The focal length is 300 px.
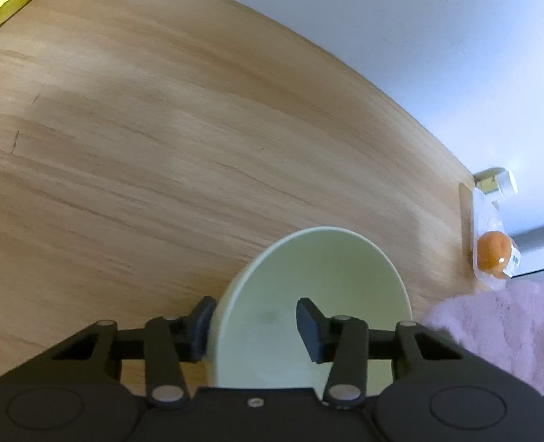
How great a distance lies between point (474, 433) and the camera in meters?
0.039

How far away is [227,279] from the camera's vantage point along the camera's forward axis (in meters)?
0.173

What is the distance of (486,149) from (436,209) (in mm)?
165

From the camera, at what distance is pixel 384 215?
26.2cm

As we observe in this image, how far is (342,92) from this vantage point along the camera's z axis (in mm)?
280

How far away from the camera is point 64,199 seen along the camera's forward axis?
13.4 cm

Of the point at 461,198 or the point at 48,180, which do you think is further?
the point at 461,198

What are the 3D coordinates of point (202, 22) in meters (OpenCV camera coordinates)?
(-0.056, -0.168, 0.213)

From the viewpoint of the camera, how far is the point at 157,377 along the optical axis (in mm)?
61

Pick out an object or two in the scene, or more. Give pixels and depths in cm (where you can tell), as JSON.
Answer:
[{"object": "wooden table", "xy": [116, 156], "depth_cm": 15.5}, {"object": "pale green bowl", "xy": [318, 278], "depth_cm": 17.4}, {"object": "pink cloth", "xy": [508, 326]}, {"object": "bagged orange", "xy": [494, 256], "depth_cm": 31.0}]

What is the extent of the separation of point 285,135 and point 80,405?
211 millimetres

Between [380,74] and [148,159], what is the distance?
27.4cm

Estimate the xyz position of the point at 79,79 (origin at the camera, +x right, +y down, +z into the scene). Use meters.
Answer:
(-0.121, -0.093, 0.151)

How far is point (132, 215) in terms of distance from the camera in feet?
0.502

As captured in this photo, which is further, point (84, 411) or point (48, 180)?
point (48, 180)

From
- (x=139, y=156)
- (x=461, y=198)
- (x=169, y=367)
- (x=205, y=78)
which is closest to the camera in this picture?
(x=169, y=367)

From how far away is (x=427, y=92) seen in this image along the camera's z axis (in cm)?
30.9

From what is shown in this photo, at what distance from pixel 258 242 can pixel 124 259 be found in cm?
8.2
